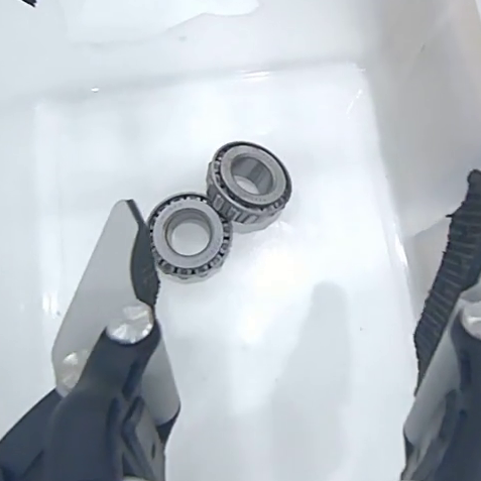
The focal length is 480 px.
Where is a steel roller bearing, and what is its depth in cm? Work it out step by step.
Position in the image: (247, 178)
Edge pixels: (212, 161), (282, 208)
Size in the image = sqrt((282 - 212)^2 + (208 - 161)^2) = 84 px
Physical size ≈ 3.6 cm
Distance = focal length * physical size / size in the image = 480 * 3.6 / 84 = 20.6 cm
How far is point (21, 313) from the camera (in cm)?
21.2
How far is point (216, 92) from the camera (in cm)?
24.2
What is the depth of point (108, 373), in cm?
8.2
